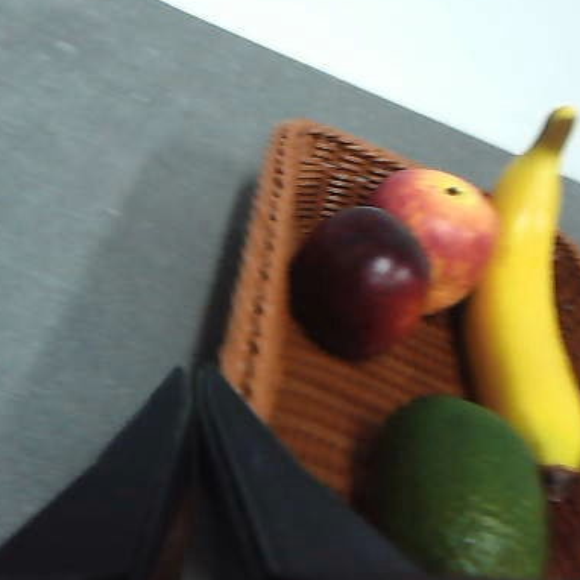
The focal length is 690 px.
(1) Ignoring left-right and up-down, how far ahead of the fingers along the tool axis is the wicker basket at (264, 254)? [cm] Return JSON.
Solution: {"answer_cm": 14.4}
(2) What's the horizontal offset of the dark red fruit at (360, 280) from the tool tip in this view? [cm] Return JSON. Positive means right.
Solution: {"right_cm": 7.0}
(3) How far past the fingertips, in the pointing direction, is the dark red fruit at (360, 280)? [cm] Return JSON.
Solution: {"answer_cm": 16.3}
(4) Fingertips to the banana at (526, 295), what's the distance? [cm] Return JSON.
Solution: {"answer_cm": 27.5}
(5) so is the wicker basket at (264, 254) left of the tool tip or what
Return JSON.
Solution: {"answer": false}
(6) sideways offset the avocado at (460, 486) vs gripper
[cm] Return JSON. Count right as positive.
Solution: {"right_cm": 8.2}
